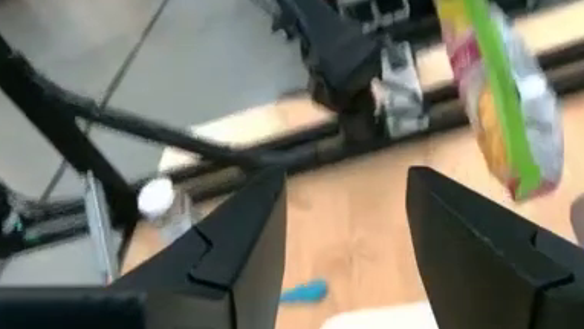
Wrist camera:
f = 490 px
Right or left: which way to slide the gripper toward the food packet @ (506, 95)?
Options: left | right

right

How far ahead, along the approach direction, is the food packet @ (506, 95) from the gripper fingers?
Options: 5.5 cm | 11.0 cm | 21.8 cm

11.0 cm

